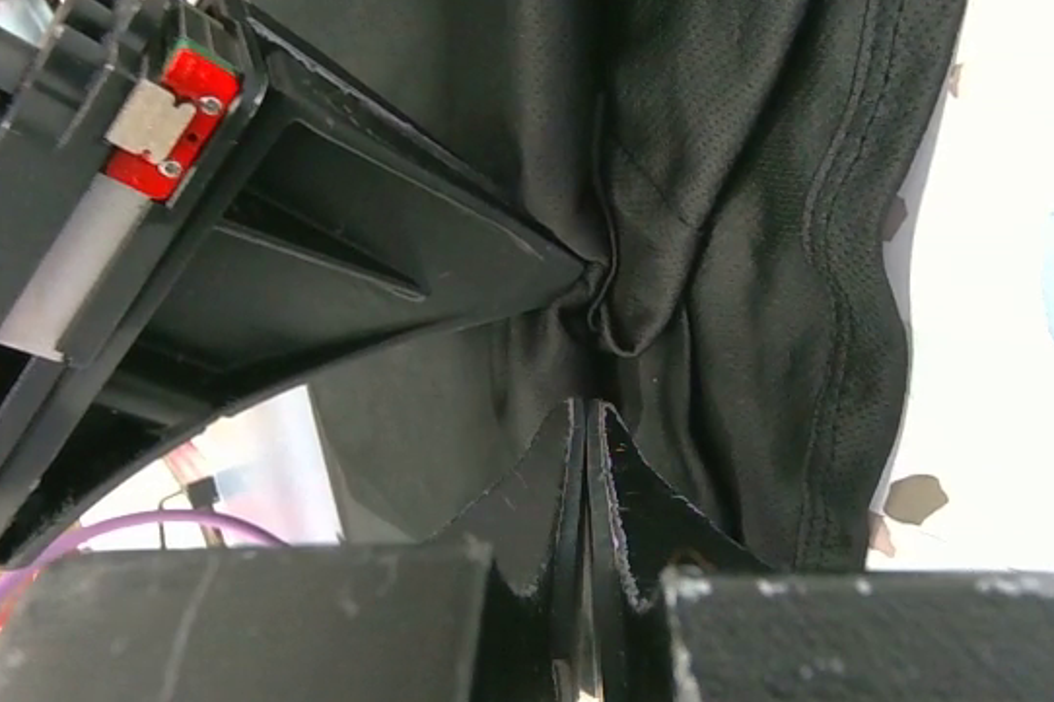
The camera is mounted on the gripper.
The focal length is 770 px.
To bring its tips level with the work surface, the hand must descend three centimetres.
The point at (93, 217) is ten centimetres above the work surface.
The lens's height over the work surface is eleven centimetres.
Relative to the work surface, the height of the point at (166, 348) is nine centimetres.
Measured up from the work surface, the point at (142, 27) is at nine centimetres.
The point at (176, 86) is nine centimetres above the work surface.
